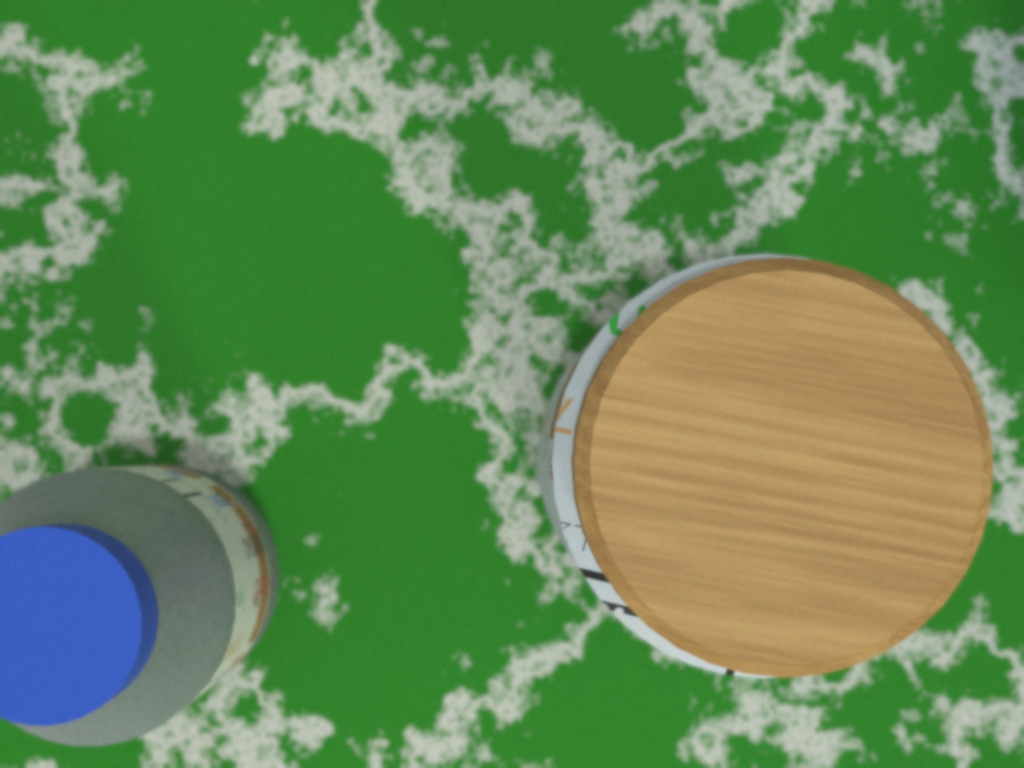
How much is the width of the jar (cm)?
About 6.2cm across.

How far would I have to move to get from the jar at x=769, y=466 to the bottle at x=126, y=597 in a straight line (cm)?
The distance is about 9.9cm.

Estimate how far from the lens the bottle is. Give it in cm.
Somewhere near 26.5cm.

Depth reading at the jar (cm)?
23.8cm.

